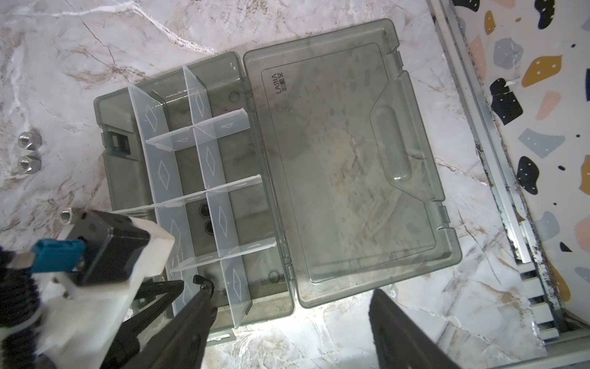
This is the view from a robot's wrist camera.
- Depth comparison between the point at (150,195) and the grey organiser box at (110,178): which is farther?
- The point at (150,195).
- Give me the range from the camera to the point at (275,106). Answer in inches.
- 11.5 inches.
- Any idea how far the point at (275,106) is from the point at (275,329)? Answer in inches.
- 11.1 inches.
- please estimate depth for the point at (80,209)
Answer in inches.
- 12.4 inches.
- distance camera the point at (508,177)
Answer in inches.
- 11.5 inches.
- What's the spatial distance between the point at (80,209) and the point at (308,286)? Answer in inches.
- 14.0 inches.
